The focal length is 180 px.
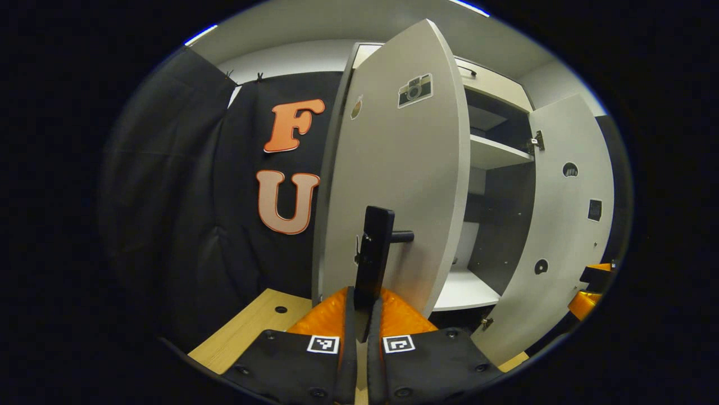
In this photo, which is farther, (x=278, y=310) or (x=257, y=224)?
(x=257, y=224)

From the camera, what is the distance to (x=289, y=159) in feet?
2.350

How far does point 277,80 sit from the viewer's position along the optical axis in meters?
0.687

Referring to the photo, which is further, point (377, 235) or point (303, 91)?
point (303, 91)

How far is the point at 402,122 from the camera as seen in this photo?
0.139 m

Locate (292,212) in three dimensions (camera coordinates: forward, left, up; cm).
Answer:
(73.3, 28.4, -4.0)

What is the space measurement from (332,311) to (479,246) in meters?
0.584

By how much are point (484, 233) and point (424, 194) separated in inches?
20.68

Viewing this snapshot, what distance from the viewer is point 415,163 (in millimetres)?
126

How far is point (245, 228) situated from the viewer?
0.734 meters

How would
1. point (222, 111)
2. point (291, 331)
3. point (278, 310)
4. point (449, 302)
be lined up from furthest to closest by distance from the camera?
point (222, 111) > point (278, 310) > point (449, 302) > point (291, 331)

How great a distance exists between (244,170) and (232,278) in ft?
2.049

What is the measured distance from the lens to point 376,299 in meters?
0.103

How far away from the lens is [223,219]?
2.242ft

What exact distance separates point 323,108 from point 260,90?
0.435 meters

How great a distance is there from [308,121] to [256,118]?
0.949ft

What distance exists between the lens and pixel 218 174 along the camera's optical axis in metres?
0.659

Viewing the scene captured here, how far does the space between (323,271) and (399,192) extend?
0.689ft

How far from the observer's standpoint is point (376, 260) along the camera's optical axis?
0.102m

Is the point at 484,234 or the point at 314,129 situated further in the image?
the point at 314,129

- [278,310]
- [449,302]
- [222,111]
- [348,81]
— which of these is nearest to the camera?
[348,81]

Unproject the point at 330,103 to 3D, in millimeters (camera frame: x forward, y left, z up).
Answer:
(700, 132, 526)

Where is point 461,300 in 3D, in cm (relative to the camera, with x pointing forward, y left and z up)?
(33.0, -25.1, -26.6)
